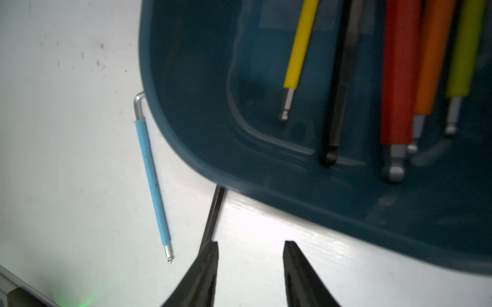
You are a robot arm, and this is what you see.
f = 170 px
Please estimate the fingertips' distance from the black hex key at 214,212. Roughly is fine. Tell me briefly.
Roughly 2 inches.

